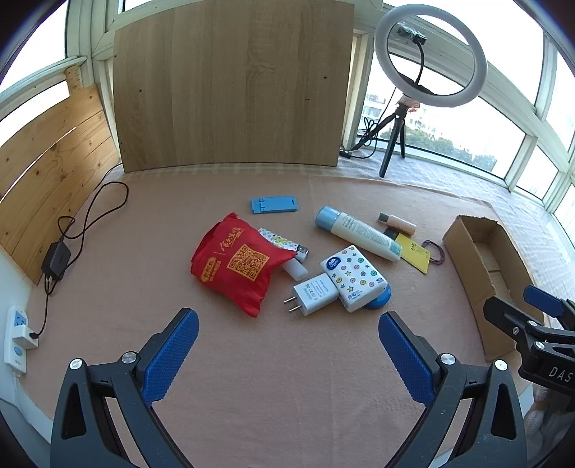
Seen from the camera, of pixel (278,143) and pixel (451,140) the further one is pixel (451,140).
The estimated depth of pixel (251,103) from the camera is 38.5 centimeters.
Measured from the camera, pixel (291,125) is 42.3 centimeters away.
